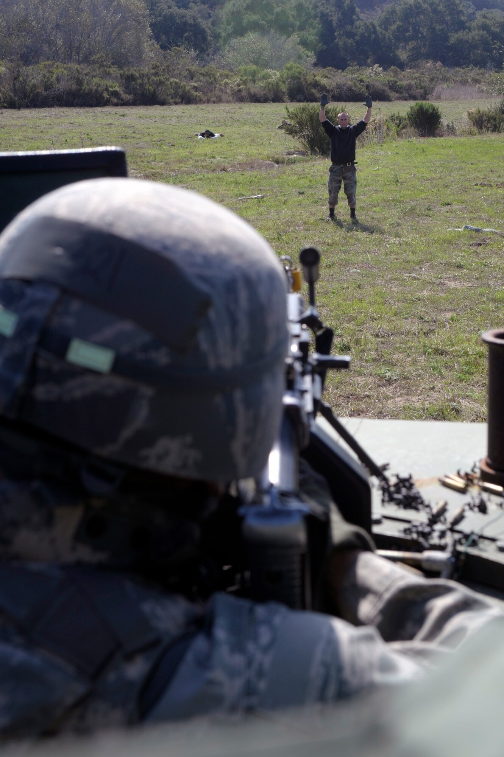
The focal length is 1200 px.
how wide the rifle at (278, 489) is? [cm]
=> 11.9 cm
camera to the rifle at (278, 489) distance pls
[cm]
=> 123.0 cm or so.
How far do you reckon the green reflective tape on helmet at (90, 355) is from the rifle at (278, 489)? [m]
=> Just about 0.240 m.
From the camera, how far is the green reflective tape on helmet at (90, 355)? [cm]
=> Somewhere near 115.4 cm.
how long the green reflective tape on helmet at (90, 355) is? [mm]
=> 45 mm end to end.
